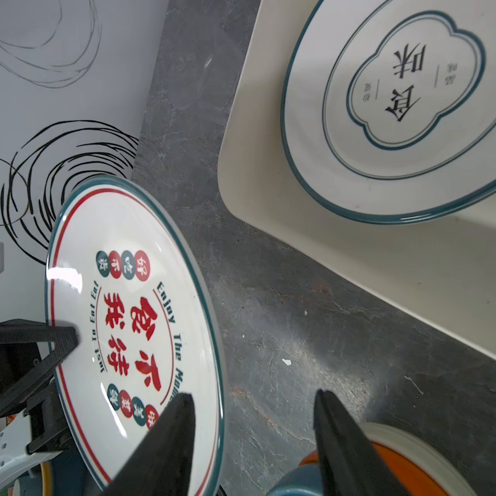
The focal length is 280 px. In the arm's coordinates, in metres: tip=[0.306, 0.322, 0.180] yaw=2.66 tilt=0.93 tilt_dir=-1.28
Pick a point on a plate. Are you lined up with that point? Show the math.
Plate: pixel (433, 94)
Where the gripper would land if it went straight down: (395, 338)
Gap right in the image ≈ 0.044 m
Gap up in the image ≈ 0.157 m
Image right, in the arm's axes = (cos(yaw), sin(yaw)) = (cos(2.66), sin(2.66)) = (-0.886, 0.463)
Image up, in the arm's axes = (-sin(yaw), cos(yaw)) = (-0.463, -0.886)
Move = gap right × image right + gap up × image up = 0.044 × (-0.886, 0.463) + 0.157 × (-0.463, -0.886) = (-0.112, -0.119) m
Goal = tip + move = (0.306, 0.322) + (-0.112, -0.119) = (0.194, 0.203) m
Distance to move = √((-0.112)² + (-0.119)²) = 0.163 m
Lined up (within 0.02 m)? 0.163 ≥ 0.02, so no
